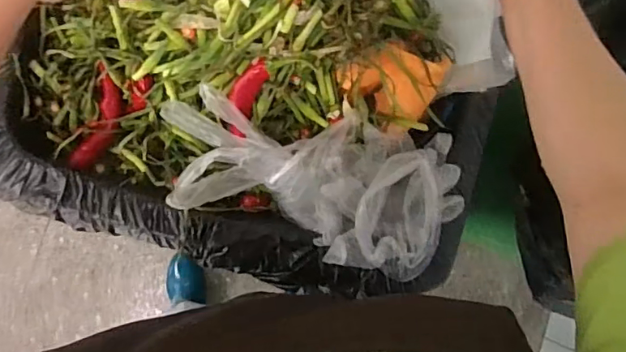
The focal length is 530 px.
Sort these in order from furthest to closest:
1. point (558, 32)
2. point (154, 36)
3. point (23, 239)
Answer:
point (23, 239), point (154, 36), point (558, 32)

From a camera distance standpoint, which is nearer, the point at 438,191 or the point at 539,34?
the point at 539,34

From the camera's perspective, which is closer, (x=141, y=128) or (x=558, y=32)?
(x=558, y=32)

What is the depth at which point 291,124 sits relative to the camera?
1.582 ft

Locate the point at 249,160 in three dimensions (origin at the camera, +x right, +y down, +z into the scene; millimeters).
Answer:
(-54, -13, 445)

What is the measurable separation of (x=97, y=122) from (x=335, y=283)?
265 millimetres

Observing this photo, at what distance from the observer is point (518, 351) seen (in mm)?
274

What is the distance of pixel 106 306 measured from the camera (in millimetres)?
1323

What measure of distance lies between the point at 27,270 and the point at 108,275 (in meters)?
0.191

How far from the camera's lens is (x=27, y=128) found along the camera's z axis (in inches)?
18.50

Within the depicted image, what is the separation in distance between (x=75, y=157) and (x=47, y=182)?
3.3 cm

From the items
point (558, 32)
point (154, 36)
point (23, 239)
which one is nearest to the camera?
point (558, 32)

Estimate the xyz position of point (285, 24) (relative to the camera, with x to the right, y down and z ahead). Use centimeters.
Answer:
(-2.2, -11.8, 40.9)

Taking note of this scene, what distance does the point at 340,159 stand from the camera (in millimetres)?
468

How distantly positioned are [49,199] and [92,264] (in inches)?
36.31

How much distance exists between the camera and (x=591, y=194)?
361 millimetres

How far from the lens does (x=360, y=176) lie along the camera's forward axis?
492 mm

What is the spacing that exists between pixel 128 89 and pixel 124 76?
0.012 m

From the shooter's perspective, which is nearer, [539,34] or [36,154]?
[539,34]

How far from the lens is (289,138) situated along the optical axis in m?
0.485

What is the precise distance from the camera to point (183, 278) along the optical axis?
4.273 ft

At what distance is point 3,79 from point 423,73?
0.358m

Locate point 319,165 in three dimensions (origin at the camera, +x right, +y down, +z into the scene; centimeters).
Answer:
(0.6, -1.0, 46.7)
